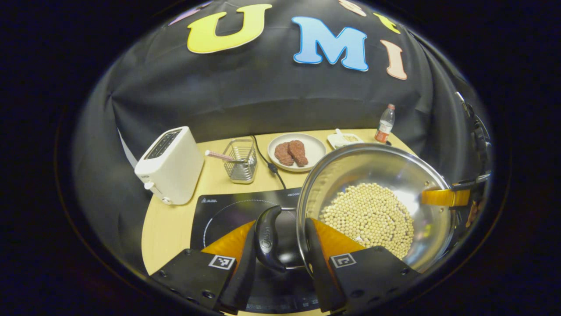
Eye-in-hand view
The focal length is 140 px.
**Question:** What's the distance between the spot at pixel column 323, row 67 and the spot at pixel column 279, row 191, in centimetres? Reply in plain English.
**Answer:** The Euclidean distance from the spot at pixel column 323, row 67 to the spot at pixel column 279, row 191 measures 54.7 centimetres.

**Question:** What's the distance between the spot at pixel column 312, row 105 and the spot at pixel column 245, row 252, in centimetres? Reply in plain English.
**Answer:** The Euclidean distance from the spot at pixel column 312, row 105 to the spot at pixel column 245, row 252 measures 60.2 centimetres.

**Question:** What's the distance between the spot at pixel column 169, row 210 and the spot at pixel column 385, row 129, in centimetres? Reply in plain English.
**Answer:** The Euclidean distance from the spot at pixel column 169, row 210 to the spot at pixel column 385, row 129 measures 88.3 centimetres.

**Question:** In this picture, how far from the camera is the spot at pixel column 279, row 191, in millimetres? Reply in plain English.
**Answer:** The estimated depth of the spot at pixel column 279, row 191 from the camera is 324 millimetres.

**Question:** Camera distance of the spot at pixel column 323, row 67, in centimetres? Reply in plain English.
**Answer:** The camera is separated from the spot at pixel column 323, row 67 by 43.1 centimetres.

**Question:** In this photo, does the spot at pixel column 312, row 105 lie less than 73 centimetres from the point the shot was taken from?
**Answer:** yes

